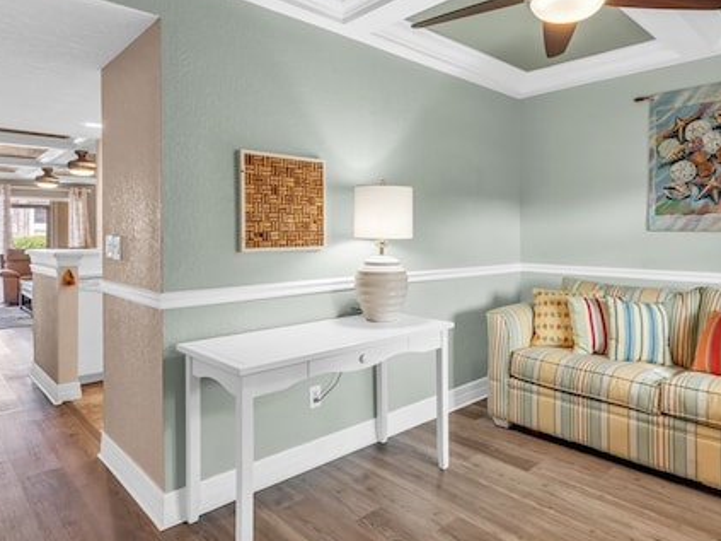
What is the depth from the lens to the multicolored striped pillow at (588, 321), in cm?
300.4
